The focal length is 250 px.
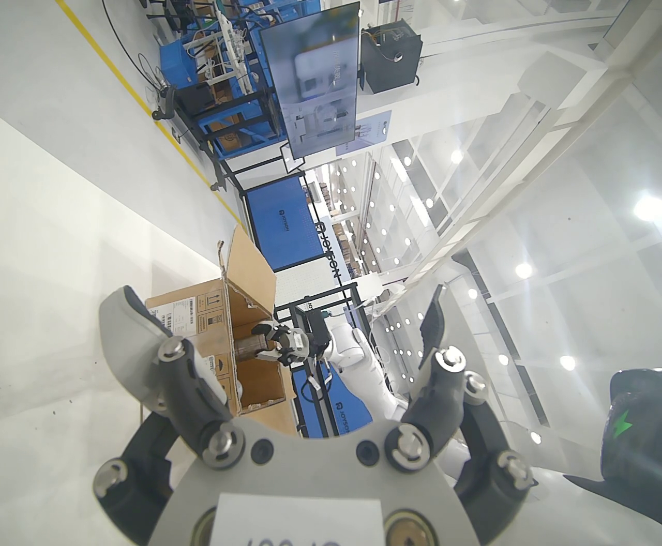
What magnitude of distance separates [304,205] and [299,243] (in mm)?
654

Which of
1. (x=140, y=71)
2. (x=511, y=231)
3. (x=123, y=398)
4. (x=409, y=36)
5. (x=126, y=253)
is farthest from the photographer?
(x=511, y=231)

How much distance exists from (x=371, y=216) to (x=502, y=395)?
21.099ft

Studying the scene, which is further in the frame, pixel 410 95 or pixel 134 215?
pixel 410 95

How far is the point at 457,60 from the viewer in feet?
11.32

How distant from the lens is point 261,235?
3.92 meters

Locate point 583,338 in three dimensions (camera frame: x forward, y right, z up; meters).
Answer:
(5.082, 5.938, -1.362)

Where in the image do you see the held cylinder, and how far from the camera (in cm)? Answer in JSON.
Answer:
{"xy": [250, 345], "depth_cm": 54.9}

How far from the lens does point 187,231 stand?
6.618 feet

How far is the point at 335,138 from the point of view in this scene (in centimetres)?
305.5

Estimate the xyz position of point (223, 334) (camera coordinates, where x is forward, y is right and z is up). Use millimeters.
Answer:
(417, -157, -97)

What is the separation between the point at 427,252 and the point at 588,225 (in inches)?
127.38

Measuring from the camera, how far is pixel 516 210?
19.402 feet

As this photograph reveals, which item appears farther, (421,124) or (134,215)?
(421,124)

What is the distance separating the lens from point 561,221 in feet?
16.37

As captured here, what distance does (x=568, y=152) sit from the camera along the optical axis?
4.52 metres

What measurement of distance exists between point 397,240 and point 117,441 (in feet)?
23.51

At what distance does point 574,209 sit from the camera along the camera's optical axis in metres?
4.68
